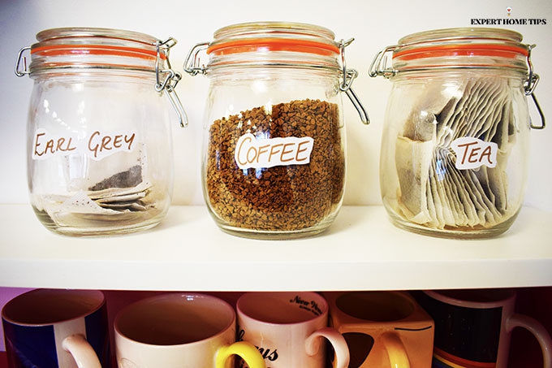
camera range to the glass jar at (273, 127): 401 millimetres
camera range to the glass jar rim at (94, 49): 414 millimetres
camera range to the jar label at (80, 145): 415 millimetres
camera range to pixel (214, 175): 423 millimetres
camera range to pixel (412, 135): 429 millimetres
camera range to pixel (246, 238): 423 millimetres
